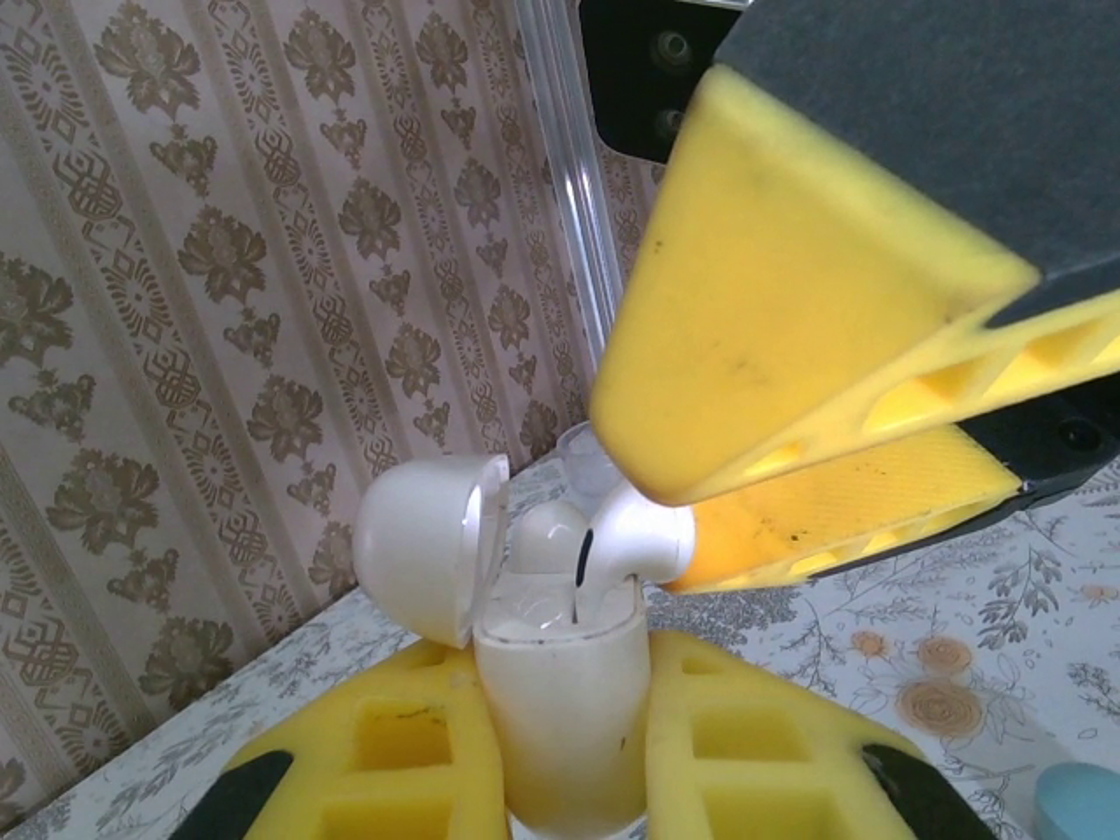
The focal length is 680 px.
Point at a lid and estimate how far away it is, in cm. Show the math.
Location: (429, 529)
Edge pixels: (426, 638), (433, 458)
Size in pixels = √((433 - 426)² + (638 - 458)²) = 180 px
Real size ≈ 2.1 cm
Depth = focal length · real size / size in pixels = 680 · 2.1 / 180 = 7.9 cm
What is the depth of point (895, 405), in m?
0.060
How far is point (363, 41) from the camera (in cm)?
60.0
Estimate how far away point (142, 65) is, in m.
0.467
